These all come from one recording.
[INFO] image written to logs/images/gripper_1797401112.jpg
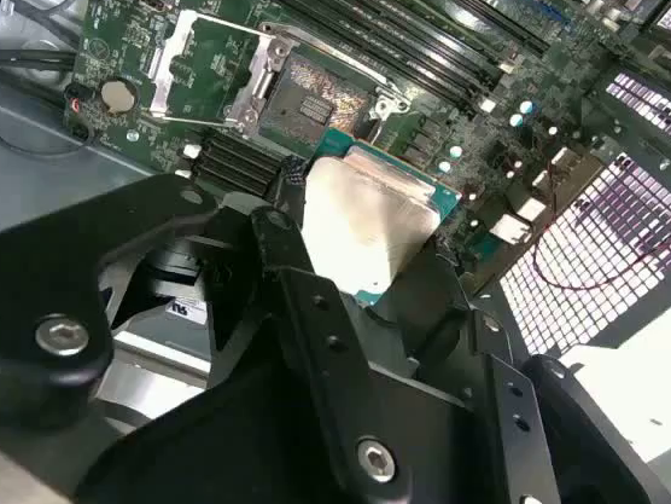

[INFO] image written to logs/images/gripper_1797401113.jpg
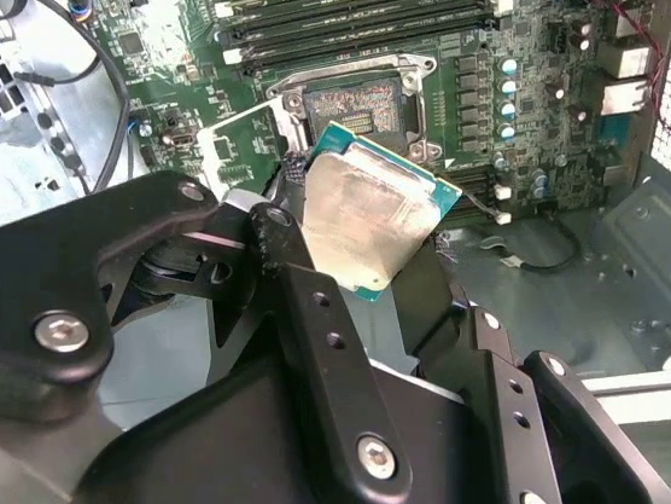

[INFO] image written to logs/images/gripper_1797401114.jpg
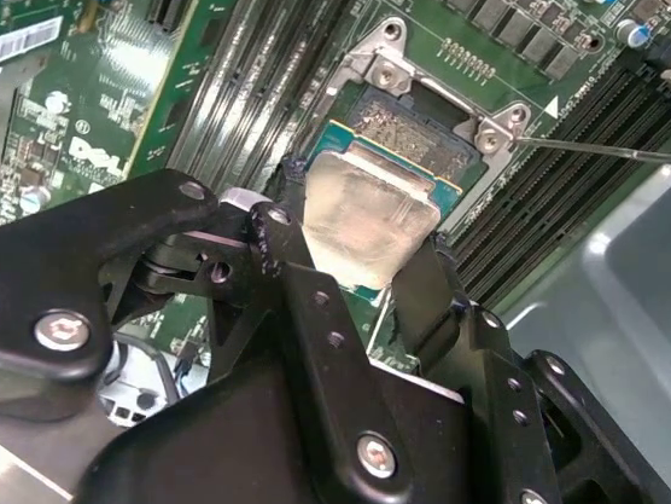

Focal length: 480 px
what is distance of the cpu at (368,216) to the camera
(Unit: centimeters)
I'd estimate 14.5 centimetres.
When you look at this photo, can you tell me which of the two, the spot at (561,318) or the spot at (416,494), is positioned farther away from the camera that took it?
The spot at (561,318) is deeper.
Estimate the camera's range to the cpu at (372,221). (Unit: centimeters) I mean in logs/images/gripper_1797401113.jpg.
That's 14.5 centimetres.
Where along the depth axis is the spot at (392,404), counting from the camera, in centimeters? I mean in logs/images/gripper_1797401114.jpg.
Maybe 8.1 centimetres.
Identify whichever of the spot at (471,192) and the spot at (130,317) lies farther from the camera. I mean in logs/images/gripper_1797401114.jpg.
Farther: the spot at (471,192)
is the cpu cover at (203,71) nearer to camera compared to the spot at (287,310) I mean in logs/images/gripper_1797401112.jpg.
No
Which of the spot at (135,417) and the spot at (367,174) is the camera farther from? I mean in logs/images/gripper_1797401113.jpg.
Probably the spot at (135,417).
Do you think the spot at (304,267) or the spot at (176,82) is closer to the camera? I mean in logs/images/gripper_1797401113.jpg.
Going with the spot at (304,267).
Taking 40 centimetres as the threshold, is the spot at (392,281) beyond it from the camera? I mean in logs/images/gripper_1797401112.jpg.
No
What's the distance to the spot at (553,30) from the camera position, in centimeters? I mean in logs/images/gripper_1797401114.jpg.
Looks like 15.9 centimetres.
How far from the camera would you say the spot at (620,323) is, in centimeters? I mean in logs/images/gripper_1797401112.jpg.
About 22.9 centimetres from the camera.
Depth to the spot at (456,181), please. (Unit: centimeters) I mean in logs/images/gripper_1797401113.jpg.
About 32.5 centimetres from the camera.
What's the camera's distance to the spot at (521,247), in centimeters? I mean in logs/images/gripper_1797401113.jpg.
Its depth is about 32.2 centimetres.
